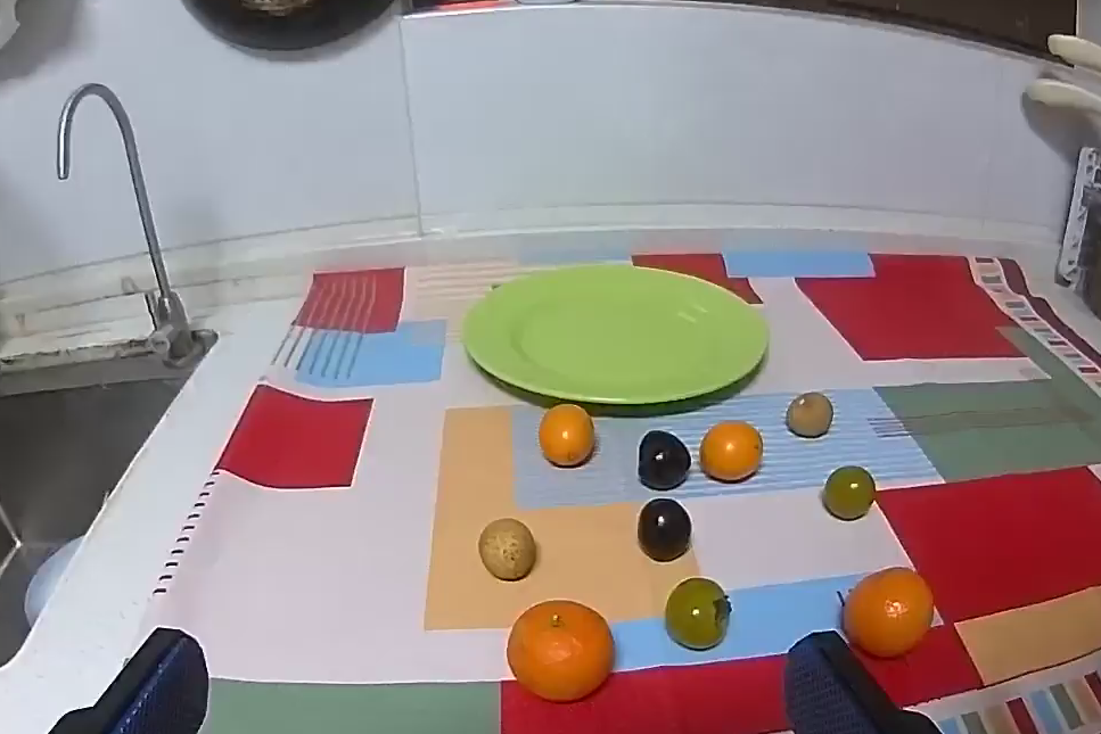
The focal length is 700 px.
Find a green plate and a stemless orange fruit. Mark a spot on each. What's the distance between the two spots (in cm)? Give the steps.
Green plate: pixel (589, 335), depth ≈ 50.8 cm
Stemless orange fruit: pixel (563, 648), depth ≈ 25.0 cm
Gap in the image plane ≈ 15.9 cm
Depth gap = 50.8 − 25.0 = 25.8 cm
Distance = √(gap in the image plane² + depth gap²) = √(15.9² + 25.8²) = 30.3 cm
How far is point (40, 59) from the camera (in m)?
0.497
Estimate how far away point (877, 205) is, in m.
0.591
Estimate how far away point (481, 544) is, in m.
0.316
